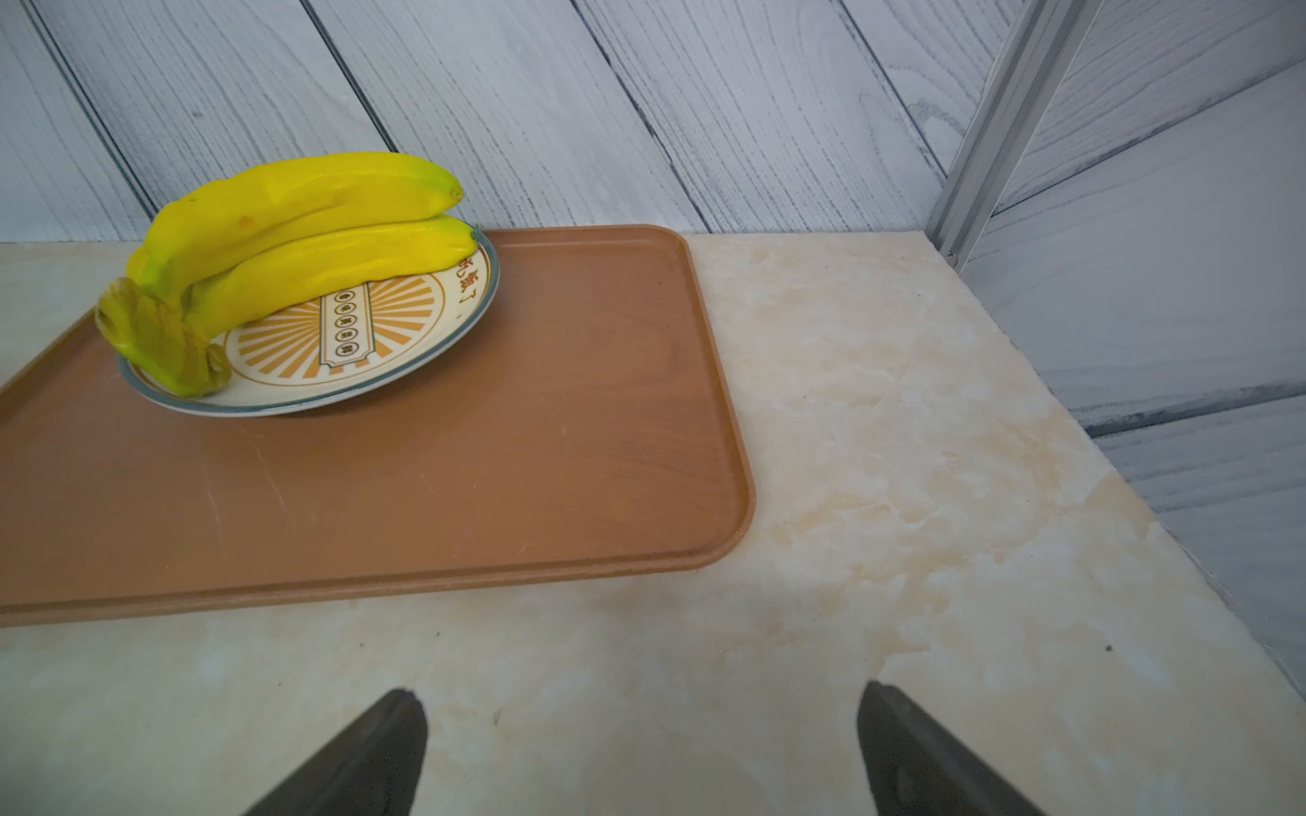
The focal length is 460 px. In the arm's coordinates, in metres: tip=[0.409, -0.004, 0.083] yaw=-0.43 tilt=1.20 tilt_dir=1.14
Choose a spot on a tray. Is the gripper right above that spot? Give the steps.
Tray: at (551, 457)
Where the gripper would land: (647, 762)
Gap right in the picture ≈ -0.048 m
Gap up in the picture ≈ 0.115 m
Picture right, in the arm's axes = (cos(yaw), sin(yaw)) = (cos(-0.43), sin(-0.43)) = (0.909, -0.417)
Picture up, in the arm's axes = (-sin(yaw), cos(yaw)) = (0.417, 0.909)
Move = gap right · picture right + gap up · picture up = -0.048 · (0.909, -0.417) + 0.115 · (0.417, 0.909) = (0.004, 0.125) m
Target = tip + move = (0.409, -0.004) + (0.004, 0.125) = (0.413, 0.121) m
Distance to move = √(0.004² + 0.125²) = 0.125 m
Lined up (within 0.02 m)? 0.125 ≥ 0.02, so no
